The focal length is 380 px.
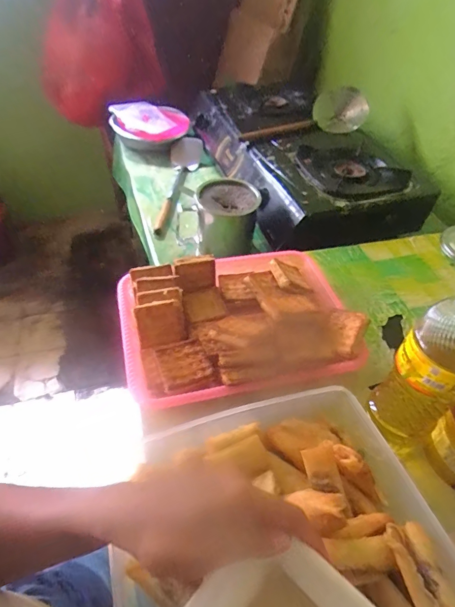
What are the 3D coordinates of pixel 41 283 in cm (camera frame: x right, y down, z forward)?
(-86.8, -9.1, 175.5)

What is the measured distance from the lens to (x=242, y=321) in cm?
53.7

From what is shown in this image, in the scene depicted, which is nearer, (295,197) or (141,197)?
(295,197)

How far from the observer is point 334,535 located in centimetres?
33.1

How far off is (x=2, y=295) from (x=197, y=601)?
69.95 inches

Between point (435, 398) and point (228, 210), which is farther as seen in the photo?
point (228, 210)

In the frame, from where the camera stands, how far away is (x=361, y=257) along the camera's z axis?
2.344ft

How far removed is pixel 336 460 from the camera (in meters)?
0.385

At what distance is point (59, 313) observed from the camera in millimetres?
1630

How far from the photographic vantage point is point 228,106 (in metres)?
1.066

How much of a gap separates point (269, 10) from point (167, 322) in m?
1.296

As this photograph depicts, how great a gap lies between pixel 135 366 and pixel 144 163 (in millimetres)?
794

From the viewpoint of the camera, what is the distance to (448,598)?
0.998 ft

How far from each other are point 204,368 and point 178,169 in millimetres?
747

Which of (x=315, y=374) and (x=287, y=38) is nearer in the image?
(x=315, y=374)

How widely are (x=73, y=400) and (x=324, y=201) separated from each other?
108.5cm

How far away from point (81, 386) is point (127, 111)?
0.927 metres

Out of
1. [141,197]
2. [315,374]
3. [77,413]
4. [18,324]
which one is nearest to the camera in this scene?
[315,374]

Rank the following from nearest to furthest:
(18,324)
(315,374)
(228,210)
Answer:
1. (315,374)
2. (228,210)
3. (18,324)

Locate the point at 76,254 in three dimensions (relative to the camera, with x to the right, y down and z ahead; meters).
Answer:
(-0.739, -0.238, 1.843)

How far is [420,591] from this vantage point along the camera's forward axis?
0.306m

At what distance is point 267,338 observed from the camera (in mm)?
490

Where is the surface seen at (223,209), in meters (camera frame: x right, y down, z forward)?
(-0.008, -0.184, 0.759)
